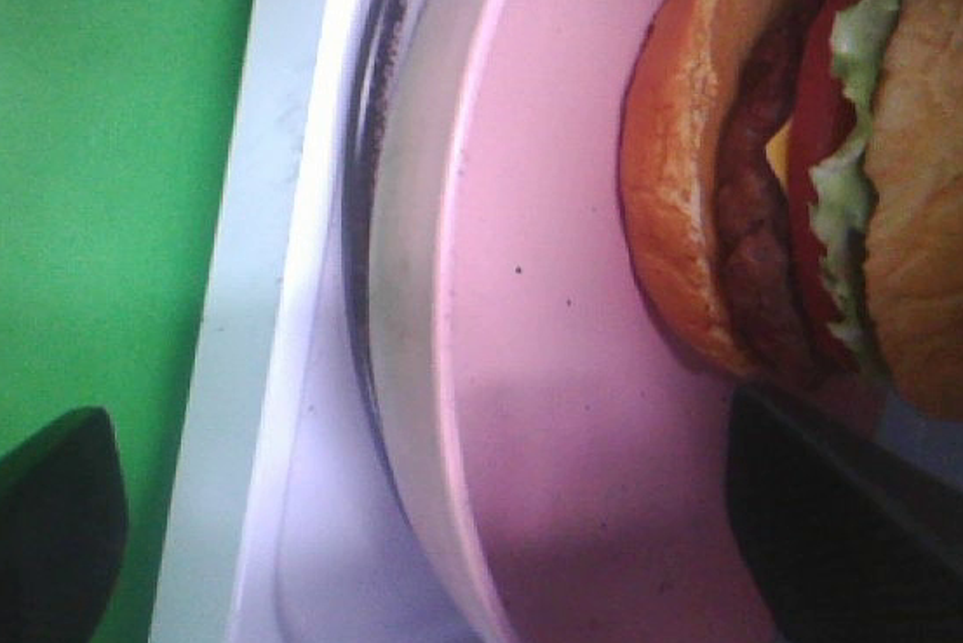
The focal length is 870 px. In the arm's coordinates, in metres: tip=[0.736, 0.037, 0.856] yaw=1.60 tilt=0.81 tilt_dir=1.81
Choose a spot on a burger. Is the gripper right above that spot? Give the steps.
Burger: at (793, 155)
Where the gripper would land: (111, 321)
Gap right in the image ≈ 0.101 m
Gap up in the image ≈ 0.034 m
Image right, in the arm's axes = (cos(yaw), sin(yaw)) = (cos(1.60), sin(1.60)) = (-0.029, 1.000)
Image up, in the arm's axes = (-sin(yaw), cos(yaw)) = (-1.000, -0.029)
Move = gap right · image right + gap up · image up = 0.101 · (-0.029, 1.000) + 0.034 · (-1.000, -0.029) = (-0.037, 0.100) m
Goal = tip + move = (0.736, 0.037) + (-0.037, 0.100) = (0.699, 0.137) m
Distance to move = √((-0.037)² + 0.100²) = 0.107 m
Lined up (within 0.02 m)? 0.107 ≥ 0.02, so no
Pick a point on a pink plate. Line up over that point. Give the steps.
Pink plate: at (554, 434)
Where the gripper would land: (111, 321)
Gap right in the image ≈ 0.081 m
Gap up in the image ≈ -0.033 m
Image right, in the arm's axes = (cos(yaw), sin(yaw)) = (cos(1.60), sin(1.60)) = (-0.029, 1.000)
Image up, in the arm's axes = (-sin(yaw), cos(yaw)) = (-1.000, -0.029)
Move = gap right · image right + gap up · image up = 0.081 · (-0.029, 1.000) + (-0.033) · (-1.000, -0.029) = (0.031, 0.082) m
Goal = tip + move = (0.736, 0.037) + (0.031, 0.082) = (0.767, 0.119) m
Distance to move = √(0.031² + 0.082²) = 0.088 m
Lined up to begin with (within 0.02 m)? 0.088 ≥ 0.02, so no
